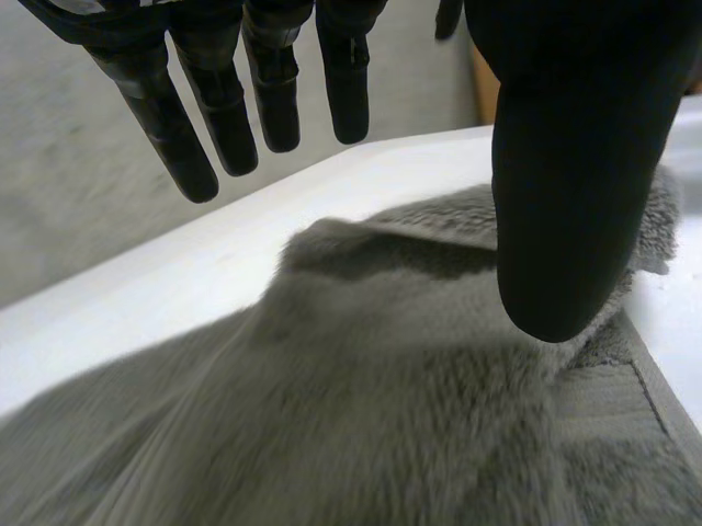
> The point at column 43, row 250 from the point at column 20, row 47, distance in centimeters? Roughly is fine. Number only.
24
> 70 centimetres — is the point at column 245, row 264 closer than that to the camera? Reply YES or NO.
YES
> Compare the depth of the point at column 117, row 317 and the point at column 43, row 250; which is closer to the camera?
point at column 117, row 317
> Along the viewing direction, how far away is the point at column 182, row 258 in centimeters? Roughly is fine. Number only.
49
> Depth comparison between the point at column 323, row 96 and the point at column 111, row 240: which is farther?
point at column 323, row 96
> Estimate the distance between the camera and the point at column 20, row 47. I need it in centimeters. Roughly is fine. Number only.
50
